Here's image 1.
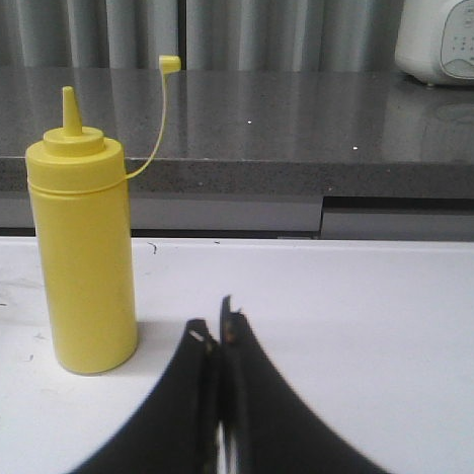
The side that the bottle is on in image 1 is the left.
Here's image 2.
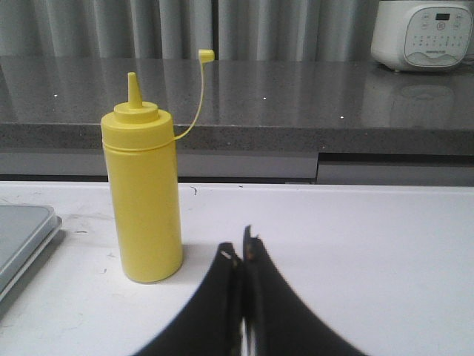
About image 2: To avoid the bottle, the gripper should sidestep right.
